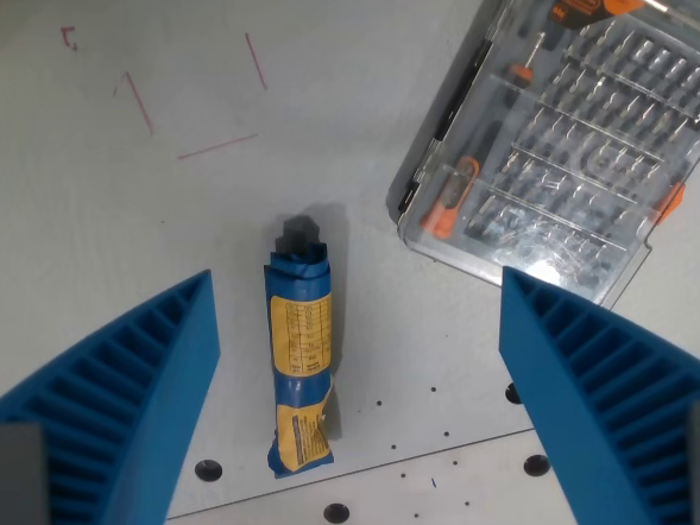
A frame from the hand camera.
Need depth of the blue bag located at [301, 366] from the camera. approximately 409 mm
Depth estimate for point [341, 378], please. approximately 451 mm
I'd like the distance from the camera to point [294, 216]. approximately 405 mm
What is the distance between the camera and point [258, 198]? approximately 401 mm
